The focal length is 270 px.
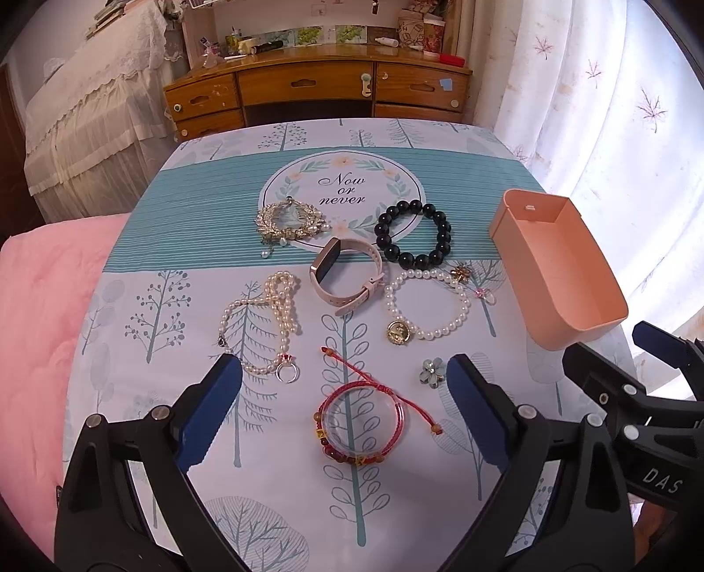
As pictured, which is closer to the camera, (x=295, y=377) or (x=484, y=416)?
(x=484, y=416)

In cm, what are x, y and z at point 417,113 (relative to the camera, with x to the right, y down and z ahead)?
(26.8, -60.5, 84.6)

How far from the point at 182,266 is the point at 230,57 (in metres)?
1.274

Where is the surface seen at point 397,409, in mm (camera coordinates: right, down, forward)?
(38, 97, 177)

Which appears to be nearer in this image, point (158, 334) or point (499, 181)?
point (158, 334)

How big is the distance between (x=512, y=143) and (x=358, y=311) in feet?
2.348

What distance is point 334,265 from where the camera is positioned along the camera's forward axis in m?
0.257

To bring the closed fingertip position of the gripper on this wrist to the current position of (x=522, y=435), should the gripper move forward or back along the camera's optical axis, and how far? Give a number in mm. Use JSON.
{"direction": "back", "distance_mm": 74}

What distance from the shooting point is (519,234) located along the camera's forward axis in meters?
0.221

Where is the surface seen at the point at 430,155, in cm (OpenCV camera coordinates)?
(13.4, -19.0, 38.0)

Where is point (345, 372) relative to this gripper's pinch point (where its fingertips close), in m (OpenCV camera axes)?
(0.000, 0.038, 0.067)

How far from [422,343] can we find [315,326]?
0.089m

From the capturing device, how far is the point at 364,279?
0.813ft

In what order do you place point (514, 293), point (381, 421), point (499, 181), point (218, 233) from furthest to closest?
point (499, 181), point (218, 233), point (514, 293), point (381, 421)

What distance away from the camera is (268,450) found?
0.162 m

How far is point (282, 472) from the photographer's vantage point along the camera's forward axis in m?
0.152

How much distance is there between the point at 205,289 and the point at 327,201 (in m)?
0.171

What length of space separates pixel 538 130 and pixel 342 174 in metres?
0.615

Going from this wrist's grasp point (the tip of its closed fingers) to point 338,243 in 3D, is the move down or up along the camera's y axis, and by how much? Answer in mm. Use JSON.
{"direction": "up", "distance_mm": 65}

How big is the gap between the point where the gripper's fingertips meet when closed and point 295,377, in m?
0.085

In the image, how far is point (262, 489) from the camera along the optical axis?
14.4 cm

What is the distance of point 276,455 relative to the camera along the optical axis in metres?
0.160

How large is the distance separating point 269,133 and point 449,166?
12.68 inches

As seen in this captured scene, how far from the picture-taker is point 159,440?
0.172ft

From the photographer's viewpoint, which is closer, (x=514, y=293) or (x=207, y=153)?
(x=514, y=293)

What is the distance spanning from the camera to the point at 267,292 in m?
0.238

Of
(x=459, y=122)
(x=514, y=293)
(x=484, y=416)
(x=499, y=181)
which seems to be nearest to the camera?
(x=484, y=416)
